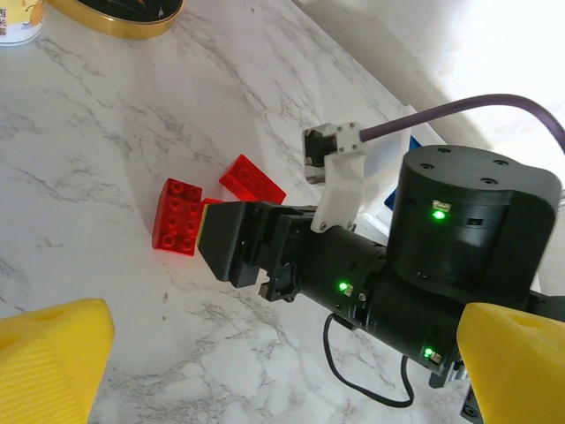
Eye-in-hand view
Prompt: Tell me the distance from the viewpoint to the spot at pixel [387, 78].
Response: Maybe 639 millimeters.

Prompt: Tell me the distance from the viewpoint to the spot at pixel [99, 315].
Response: Maybe 87 millimeters.

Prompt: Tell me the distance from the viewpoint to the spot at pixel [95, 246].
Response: Maybe 259 millimeters.

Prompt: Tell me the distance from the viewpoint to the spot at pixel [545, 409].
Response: Maybe 69 millimeters.

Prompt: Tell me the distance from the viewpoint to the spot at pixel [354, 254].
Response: Maybe 216 millimeters.

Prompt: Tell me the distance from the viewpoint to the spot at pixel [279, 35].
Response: Maybe 488 millimeters.

